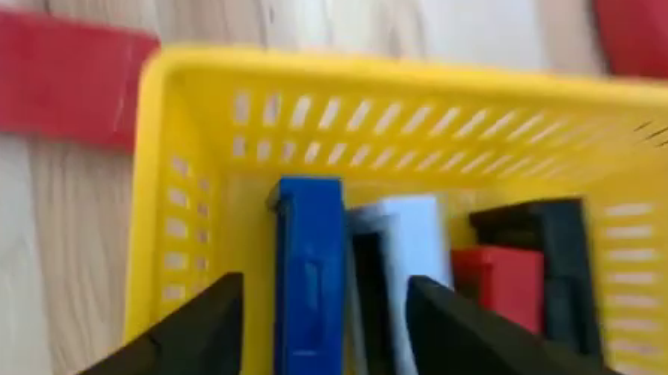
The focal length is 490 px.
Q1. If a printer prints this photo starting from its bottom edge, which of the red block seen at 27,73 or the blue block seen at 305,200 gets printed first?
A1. the blue block

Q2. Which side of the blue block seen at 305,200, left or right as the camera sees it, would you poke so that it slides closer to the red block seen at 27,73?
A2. right

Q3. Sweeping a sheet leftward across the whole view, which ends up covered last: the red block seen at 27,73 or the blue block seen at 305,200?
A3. the red block

